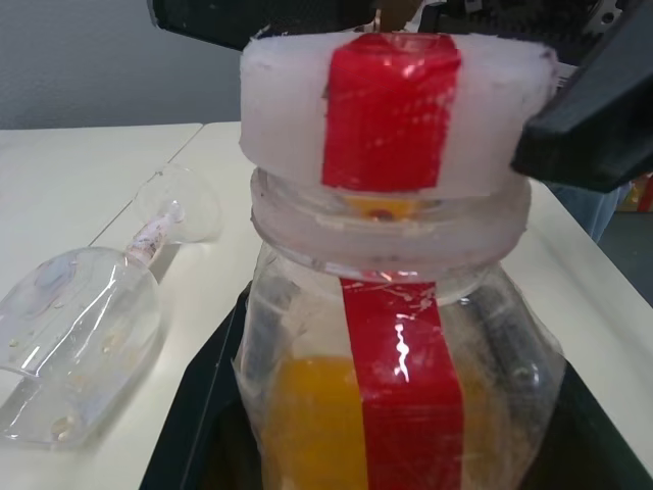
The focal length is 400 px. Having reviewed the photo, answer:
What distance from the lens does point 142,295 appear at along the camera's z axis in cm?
23.8

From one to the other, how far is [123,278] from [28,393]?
7.5 centimetres

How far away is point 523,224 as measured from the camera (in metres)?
0.064

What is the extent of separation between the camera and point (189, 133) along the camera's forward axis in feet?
1.830

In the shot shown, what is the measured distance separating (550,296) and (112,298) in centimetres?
26.3

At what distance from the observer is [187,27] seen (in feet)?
0.228

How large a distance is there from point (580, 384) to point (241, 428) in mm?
55

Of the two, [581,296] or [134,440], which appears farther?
[581,296]

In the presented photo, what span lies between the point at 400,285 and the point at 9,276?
1.158 ft

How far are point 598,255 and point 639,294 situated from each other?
1.62 inches

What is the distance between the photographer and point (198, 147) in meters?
0.507

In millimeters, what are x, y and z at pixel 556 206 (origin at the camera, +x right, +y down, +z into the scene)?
(198, -34, 341)

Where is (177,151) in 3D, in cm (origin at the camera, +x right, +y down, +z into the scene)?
(-18.7, -12.0, 50.2)

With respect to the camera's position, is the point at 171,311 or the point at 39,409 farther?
the point at 171,311

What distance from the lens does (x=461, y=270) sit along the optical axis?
61 millimetres

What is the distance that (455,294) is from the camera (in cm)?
6.2

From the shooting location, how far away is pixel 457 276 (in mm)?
61

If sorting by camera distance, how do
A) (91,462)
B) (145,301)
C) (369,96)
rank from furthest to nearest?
(145,301), (91,462), (369,96)

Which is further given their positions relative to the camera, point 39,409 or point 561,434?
point 39,409

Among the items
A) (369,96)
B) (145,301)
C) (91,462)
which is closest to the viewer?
(369,96)

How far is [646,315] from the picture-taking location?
0.764 feet

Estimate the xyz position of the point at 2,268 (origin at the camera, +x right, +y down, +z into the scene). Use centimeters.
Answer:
(-25.6, 1.8, 31.4)
